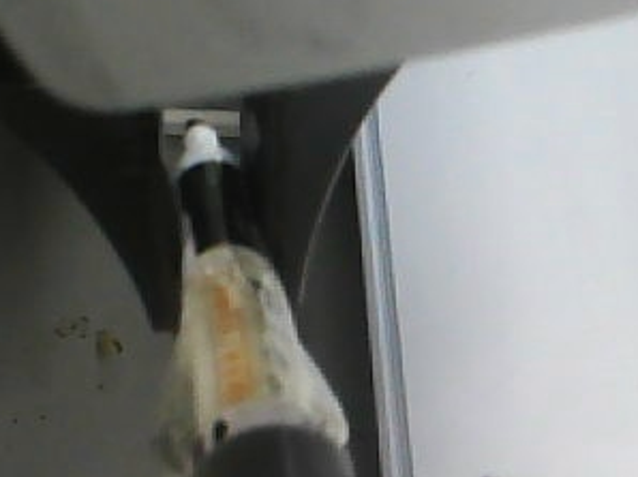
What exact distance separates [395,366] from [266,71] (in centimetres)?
42.9

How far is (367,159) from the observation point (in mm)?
545

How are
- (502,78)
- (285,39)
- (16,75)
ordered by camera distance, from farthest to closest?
1. (502,78)
2. (16,75)
3. (285,39)

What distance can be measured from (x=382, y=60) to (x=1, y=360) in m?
1.12

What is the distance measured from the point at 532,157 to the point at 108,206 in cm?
33.2

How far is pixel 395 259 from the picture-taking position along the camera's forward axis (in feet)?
1.70

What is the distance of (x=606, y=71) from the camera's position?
1.496 ft

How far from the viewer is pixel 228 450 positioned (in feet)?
0.42

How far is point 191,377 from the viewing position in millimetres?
148

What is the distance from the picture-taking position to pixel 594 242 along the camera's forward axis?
441mm

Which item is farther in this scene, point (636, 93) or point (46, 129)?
point (636, 93)

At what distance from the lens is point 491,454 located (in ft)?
1.48

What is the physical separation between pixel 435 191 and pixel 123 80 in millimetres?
440

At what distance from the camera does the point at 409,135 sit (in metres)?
0.53

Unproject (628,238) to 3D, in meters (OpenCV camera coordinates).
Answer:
(0.119, 0.001, 0.430)

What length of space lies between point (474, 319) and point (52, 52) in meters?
0.41

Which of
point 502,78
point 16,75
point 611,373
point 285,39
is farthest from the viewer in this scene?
point 502,78

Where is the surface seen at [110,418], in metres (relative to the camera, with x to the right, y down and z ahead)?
(-0.230, 0.199, 1.142)

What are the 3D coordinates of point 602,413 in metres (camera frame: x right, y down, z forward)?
(0.108, 0.068, 0.418)

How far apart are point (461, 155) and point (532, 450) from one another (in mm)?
143

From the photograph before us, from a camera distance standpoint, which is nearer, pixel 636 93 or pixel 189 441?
pixel 189 441

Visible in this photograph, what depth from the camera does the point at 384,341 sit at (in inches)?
19.92

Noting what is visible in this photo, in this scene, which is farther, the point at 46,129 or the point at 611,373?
the point at 611,373
